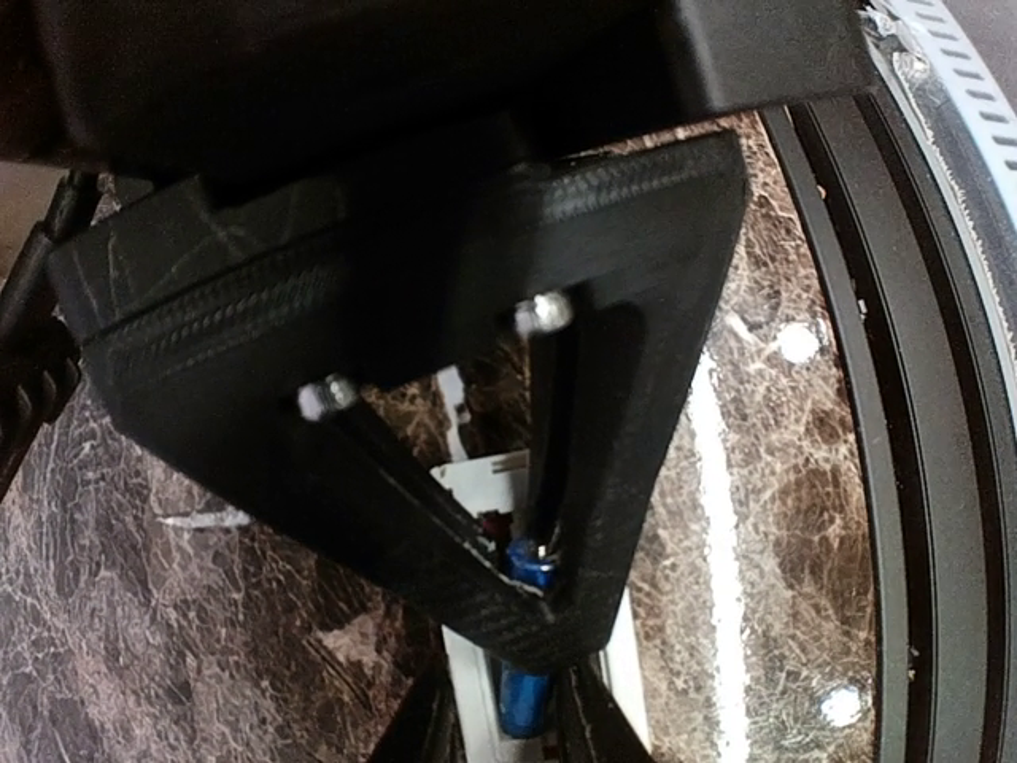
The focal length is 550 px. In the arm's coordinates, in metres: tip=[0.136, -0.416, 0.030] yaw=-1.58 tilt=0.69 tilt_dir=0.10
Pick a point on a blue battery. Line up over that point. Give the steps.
Blue battery: pixel (525, 692)
Where the gripper would land: (508, 672)
Offset right in the image ~ 0.003 m
Offset up in the image ~ -0.003 m
Image right, in the arm's axes = (cos(yaw), sin(yaw)) = (cos(-1.58), sin(-1.58)) = (-0.009, -1.000)
Image up, in the arm's axes = (-sin(yaw), cos(yaw)) = (1.000, -0.009)
Move = offset right * image right + offset up * image up = 0.003 * (-0.009, -1.000) + (-0.003) * (1.000, -0.009) = (-0.003, -0.003) m
Goal = tip + move = (0.136, -0.416) + (-0.003, -0.003) = (0.133, -0.419) m
Distance to move = sqrt((-0.003)**2 + (-0.003)**2) = 0.004 m
Lined up before the move (within 0.02 m)? 0.004 < 0.02, so yes
